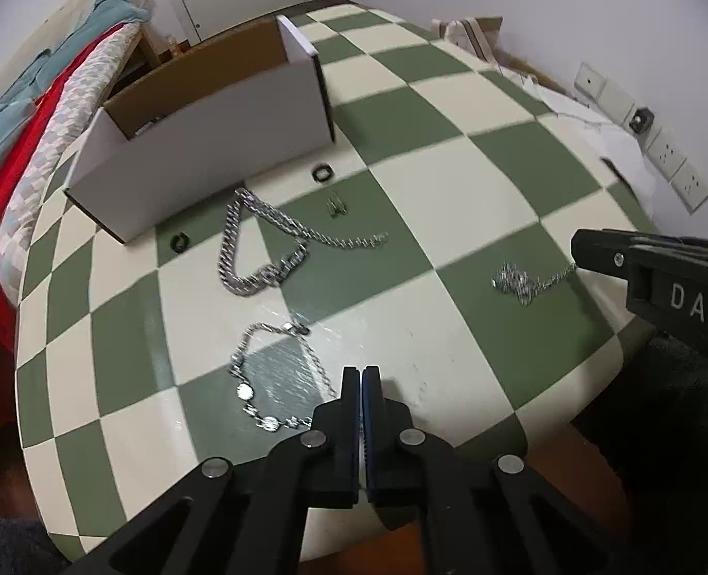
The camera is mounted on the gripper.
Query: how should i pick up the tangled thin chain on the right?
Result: lift it gently, don't yank the knots
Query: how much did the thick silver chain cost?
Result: can't tell from the photo
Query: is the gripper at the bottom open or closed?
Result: it's closed or nearly so, with its two fingers right next to each other.
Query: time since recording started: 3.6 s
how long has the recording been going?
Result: it's been going for 3.6 seconds.
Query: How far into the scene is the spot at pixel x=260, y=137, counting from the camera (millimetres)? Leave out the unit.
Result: 174
